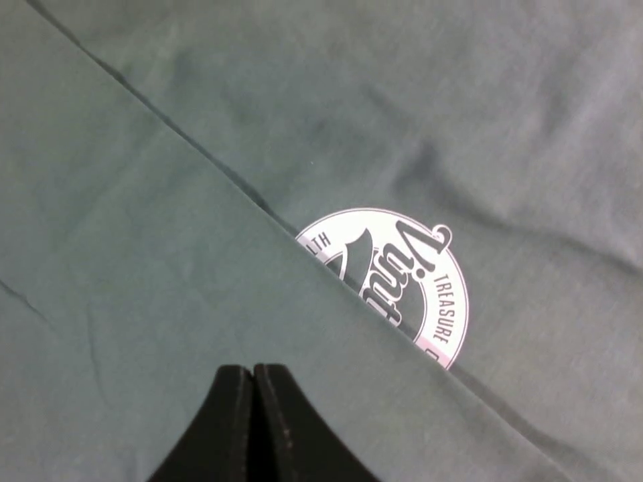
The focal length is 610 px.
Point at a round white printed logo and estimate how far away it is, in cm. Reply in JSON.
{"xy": [393, 280], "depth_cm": 25.5}
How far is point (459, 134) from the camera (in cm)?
25.4
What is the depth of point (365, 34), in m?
0.261
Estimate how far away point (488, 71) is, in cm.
25.5
